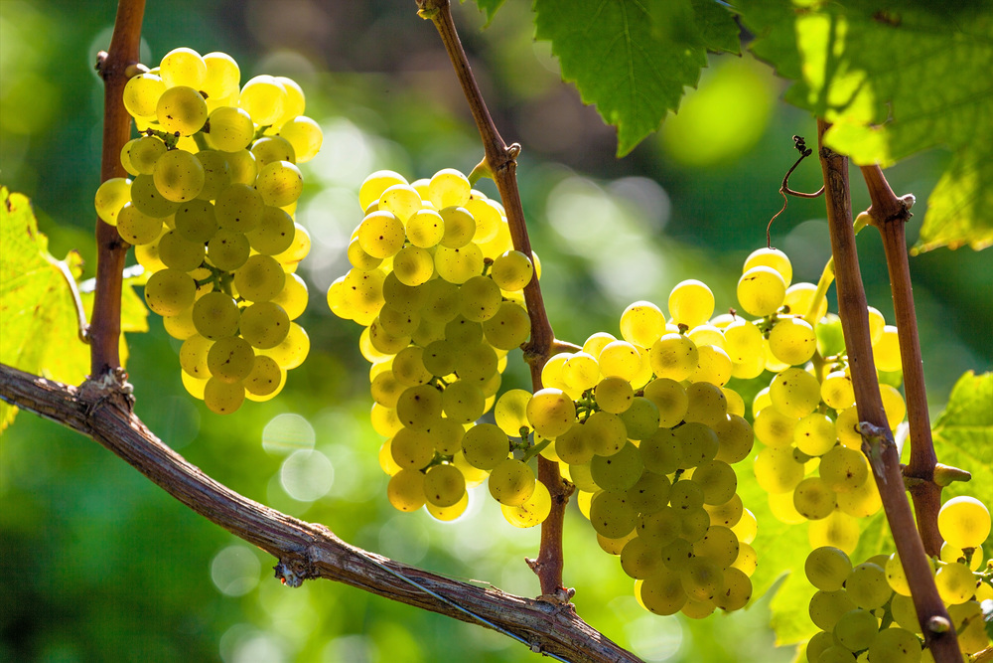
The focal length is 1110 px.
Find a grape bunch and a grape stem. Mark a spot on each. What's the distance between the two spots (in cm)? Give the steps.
Grape bunch: at (217, 218), depth ~ 38.0 cm
Grape stem: at (909, 351), depth ~ 35.4 cm
Difference in the image plane ~ 23.2 cm
Depth difference = 38.0 - 35.4 = 2.6 cm
Total distance = sqrt(difference in the image plane**2 + depth difference**2) = sqrt(23.2**2 + 2.6**2) = 23.3 cm
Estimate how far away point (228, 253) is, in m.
0.379
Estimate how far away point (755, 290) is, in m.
0.394
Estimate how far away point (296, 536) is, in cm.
36.7
